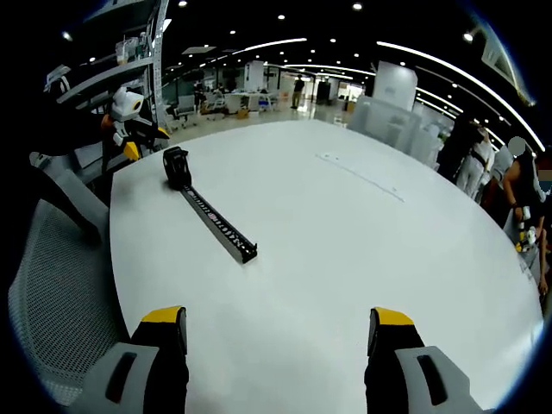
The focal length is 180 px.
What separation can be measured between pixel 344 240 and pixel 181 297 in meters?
0.239

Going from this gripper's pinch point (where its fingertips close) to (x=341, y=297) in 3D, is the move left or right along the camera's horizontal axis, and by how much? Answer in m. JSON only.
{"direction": "right", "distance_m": 0.072}

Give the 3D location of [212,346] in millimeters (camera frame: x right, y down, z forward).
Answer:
(-70, 133, 147)

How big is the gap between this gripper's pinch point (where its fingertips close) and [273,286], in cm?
8.3

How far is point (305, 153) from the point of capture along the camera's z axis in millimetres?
481

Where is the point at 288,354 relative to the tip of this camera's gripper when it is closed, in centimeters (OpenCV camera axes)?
(0.5, 7.7, 2.2)

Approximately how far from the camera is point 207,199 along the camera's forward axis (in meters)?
0.313

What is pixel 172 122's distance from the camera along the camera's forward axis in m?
3.538

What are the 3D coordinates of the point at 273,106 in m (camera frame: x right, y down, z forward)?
(-0.148, -3.006, 4.235)

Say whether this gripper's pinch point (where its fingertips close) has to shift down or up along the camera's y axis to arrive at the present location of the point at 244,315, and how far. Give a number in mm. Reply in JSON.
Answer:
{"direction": "down", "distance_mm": 44}

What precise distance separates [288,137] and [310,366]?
0.606m

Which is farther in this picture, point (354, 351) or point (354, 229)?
point (354, 229)

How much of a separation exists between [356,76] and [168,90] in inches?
212.27

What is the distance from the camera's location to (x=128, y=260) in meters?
0.204

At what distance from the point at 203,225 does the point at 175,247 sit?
5.7cm

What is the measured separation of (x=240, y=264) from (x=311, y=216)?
142 mm

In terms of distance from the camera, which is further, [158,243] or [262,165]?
[262,165]

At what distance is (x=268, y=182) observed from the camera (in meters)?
0.363

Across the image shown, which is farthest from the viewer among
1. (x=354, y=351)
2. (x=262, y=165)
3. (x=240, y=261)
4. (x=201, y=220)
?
(x=262, y=165)

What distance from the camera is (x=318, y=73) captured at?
4.420m

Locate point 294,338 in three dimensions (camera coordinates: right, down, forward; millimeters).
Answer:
(16, 126, 162)

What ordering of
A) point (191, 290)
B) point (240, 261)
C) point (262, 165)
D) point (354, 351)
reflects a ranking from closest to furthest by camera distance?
point (354, 351) → point (191, 290) → point (240, 261) → point (262, 165)

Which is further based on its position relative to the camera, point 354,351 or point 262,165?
point 262,165

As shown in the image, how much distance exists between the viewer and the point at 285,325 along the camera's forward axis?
172 mm

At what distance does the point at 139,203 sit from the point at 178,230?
0.490 feet

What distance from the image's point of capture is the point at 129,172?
40.3 centimetres

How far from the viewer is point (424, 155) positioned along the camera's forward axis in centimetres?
65.4
